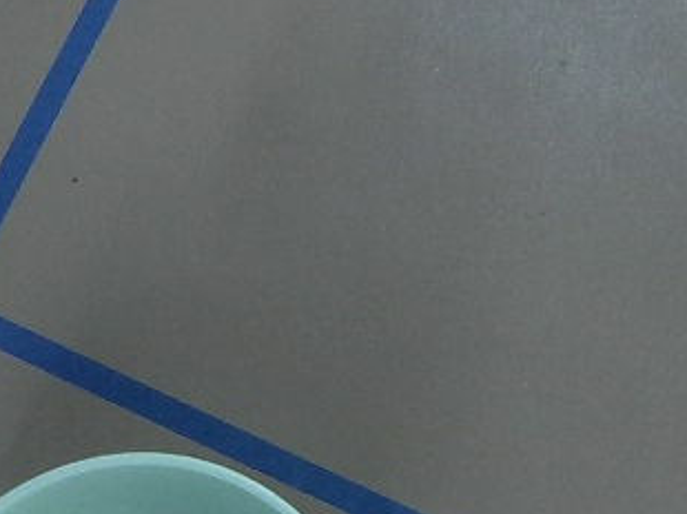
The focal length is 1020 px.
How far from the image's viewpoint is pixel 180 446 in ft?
1.126

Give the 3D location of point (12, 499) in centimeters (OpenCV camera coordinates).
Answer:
(-9.1, 6.7, 28.7)

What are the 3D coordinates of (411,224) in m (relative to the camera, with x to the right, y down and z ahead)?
(0.023, -0.011, 0.348)

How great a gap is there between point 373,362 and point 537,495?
0.069 metres

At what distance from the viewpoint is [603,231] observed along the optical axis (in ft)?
1.138

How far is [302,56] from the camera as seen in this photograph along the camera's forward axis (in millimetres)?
354

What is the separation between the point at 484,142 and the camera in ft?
1.149

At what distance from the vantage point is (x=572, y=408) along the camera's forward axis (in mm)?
342

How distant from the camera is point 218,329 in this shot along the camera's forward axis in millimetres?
346

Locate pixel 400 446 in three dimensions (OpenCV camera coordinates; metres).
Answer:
(0.019, 0.063, 0.342)

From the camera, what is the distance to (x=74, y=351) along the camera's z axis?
0.347m

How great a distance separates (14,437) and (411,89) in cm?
17.7

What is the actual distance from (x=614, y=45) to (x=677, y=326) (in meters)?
0.099

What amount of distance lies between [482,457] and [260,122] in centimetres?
13.6

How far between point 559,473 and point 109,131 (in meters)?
0.191

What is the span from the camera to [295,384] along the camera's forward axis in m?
0.345

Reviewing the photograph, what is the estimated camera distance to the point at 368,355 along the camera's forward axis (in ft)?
1.132

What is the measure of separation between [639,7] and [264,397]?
0.187 metres
